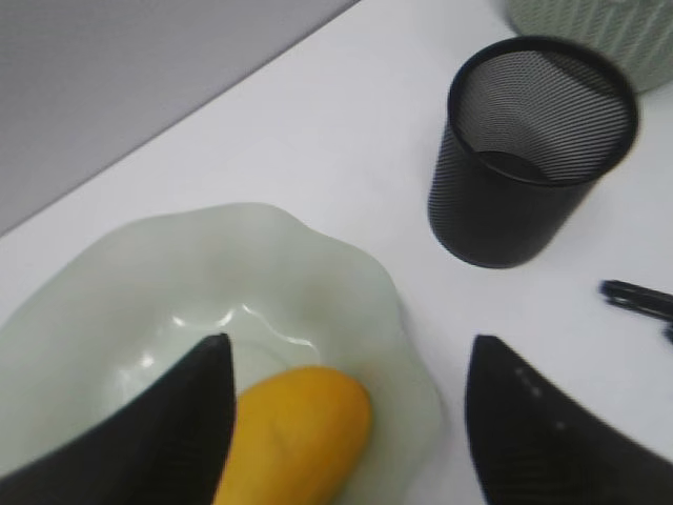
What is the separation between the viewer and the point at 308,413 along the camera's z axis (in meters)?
0.23

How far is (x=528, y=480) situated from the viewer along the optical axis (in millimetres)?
84

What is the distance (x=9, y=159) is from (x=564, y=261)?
321 millimetres

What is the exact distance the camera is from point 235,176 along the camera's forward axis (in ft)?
1.13

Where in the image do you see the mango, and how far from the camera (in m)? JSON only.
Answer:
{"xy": [300, 431], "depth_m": 0.224}

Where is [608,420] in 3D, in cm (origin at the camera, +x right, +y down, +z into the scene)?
(13.9, 9.5, 26.6)

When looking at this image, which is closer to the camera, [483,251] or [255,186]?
[483,251]

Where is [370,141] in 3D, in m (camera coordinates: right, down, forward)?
(0.023, -0.062, 0.346)

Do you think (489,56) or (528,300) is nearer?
(489,56)

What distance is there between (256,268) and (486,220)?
12.3 cm

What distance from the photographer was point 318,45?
15.19 inches

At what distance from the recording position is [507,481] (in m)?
0.09

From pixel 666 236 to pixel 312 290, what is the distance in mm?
208

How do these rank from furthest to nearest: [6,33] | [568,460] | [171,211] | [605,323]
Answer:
[171,211] → [605,323] → [6,33] → [568,460]

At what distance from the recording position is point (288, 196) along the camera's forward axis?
13.17 inches

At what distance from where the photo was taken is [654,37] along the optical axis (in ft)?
0.95

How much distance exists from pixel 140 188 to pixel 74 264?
91 mm

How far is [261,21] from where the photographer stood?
354mm
